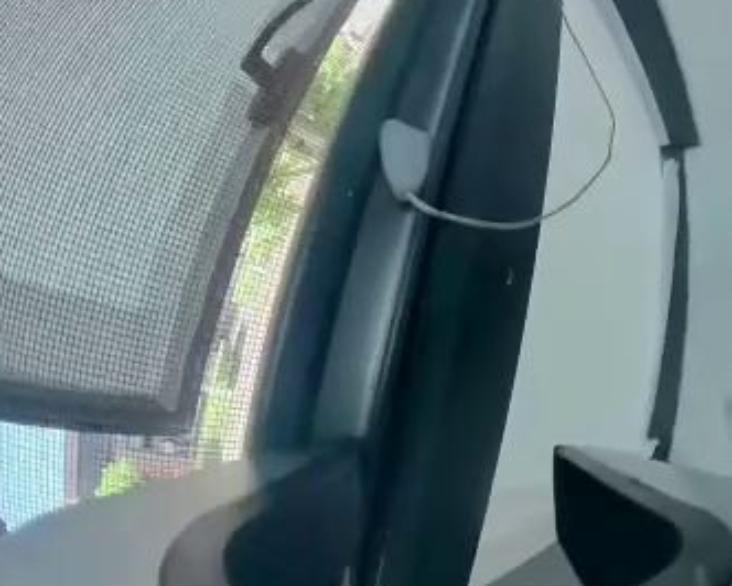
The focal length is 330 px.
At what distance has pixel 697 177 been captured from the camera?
1.890 ft

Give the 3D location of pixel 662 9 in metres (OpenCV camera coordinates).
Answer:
(0.534, -0.576, 0.353)

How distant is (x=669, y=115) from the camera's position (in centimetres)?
55.4

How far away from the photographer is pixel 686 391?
20.28 inches

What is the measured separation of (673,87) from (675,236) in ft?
1.274

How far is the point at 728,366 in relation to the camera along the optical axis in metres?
0.448

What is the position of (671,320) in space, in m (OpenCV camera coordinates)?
(0.719, 0.075, 0.579)

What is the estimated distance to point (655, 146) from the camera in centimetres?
62.5

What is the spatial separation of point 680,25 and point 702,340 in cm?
72.1

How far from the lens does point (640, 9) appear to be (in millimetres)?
383

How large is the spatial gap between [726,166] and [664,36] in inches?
16.22

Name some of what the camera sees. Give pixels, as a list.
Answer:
- pull bar (404, 159)
- handle (254, 53)

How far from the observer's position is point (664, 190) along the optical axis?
2.067 ft

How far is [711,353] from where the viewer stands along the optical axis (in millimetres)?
488
